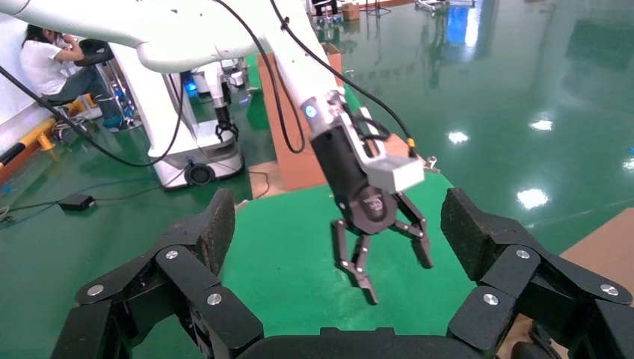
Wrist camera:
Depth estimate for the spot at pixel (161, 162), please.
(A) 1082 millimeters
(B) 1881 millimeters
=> (B) 1881 millimeters
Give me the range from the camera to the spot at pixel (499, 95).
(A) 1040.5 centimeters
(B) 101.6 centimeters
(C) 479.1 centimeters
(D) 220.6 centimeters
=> (D) 220.6 centimeters
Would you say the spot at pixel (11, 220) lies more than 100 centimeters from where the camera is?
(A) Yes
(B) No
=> (A) Yes
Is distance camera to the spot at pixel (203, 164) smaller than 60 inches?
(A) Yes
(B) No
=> (B) No
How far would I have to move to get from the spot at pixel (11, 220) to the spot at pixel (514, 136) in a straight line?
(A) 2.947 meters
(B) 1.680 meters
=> (A) 2.947 meters
